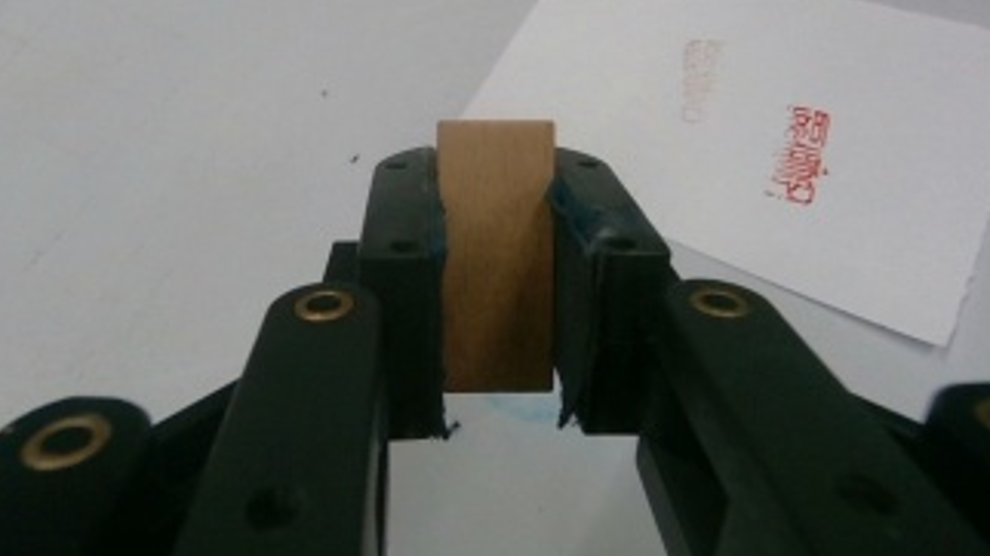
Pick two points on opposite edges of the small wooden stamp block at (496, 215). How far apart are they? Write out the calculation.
Actual size: about 4.1 cm
Endpoints: (496, 121), (496, 391)
Apparent size = 391 - 121 = 270 px
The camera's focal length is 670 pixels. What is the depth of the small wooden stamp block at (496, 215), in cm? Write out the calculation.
Distance from the camera = focal length * actual size / apparent size = 670 * 4.1 / 270 = 10.2 cm
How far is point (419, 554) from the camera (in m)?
0.161
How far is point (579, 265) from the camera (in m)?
0.085
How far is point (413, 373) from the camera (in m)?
0.083
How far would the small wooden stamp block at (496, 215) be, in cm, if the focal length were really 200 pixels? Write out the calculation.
Distance from the camera = focal length * actual size / apparent size = 200 * 4.1 / 270 = 3.0 cm
